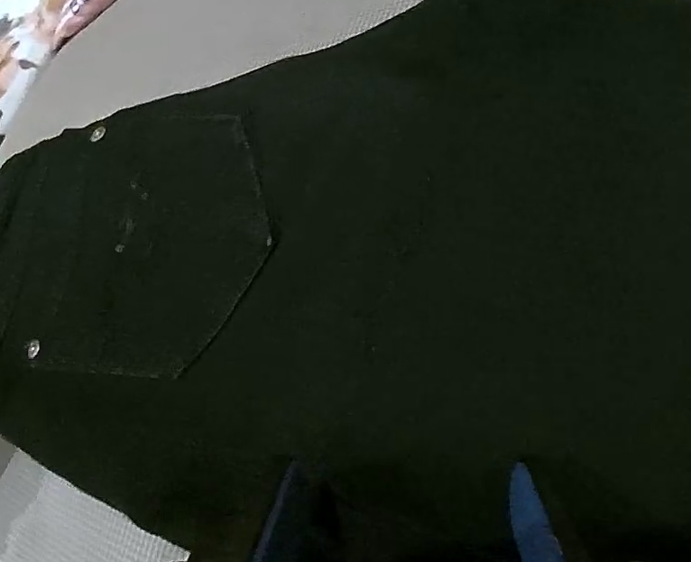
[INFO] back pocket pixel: [171, 249]
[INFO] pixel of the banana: no banana visible
